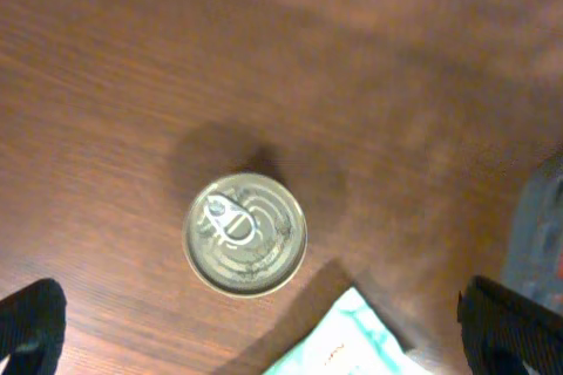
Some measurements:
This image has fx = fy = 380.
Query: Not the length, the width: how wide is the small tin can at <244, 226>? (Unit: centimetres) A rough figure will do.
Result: 8 centimetres
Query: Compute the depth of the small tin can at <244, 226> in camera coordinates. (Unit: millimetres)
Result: 237 millimetres
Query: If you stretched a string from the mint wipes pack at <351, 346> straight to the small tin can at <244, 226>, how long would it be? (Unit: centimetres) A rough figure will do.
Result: 10 centimetres
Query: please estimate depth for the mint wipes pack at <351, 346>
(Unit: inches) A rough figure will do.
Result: 10 inches
